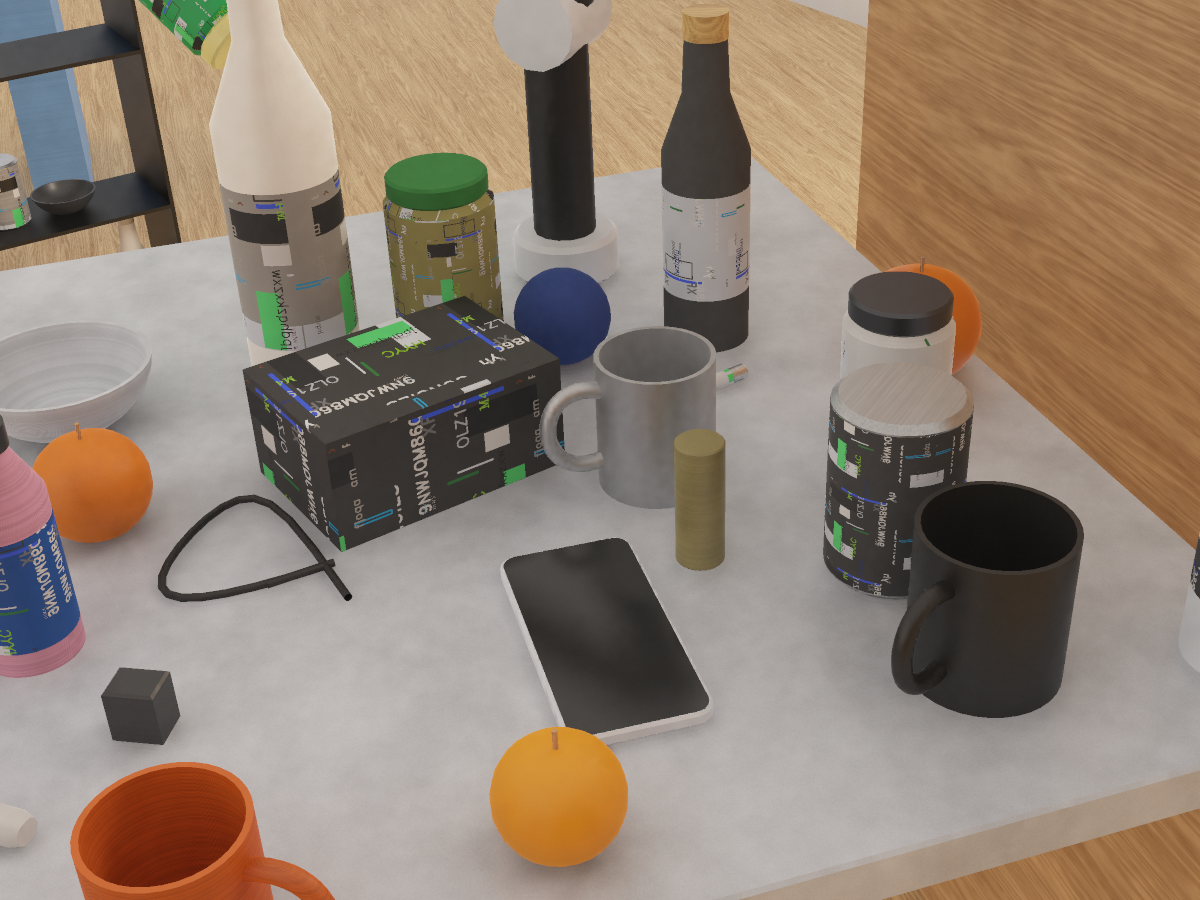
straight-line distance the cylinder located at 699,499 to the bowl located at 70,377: 48.0 cm
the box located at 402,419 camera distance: 89.0 cm
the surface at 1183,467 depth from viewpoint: 107.2 cm
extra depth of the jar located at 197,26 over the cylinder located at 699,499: 36.0 cm
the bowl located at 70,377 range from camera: 107.5 cm
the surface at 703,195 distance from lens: 103.1 cm
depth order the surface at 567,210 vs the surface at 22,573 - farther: the surface at 567,210
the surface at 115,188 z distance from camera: 272.1 cm
